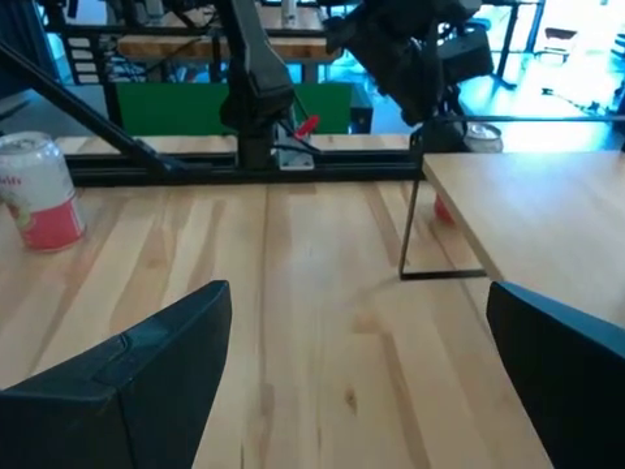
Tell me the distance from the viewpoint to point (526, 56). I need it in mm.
4503
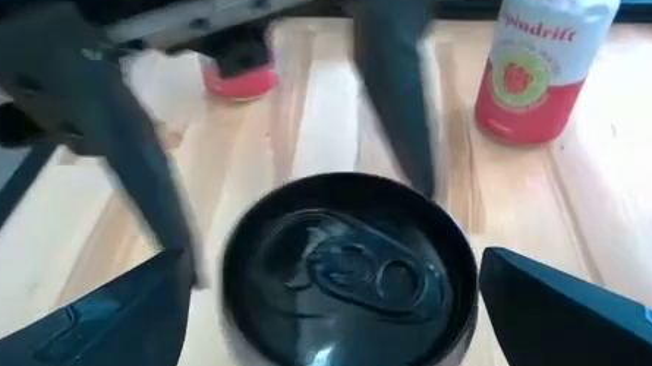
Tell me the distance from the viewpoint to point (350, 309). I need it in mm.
99
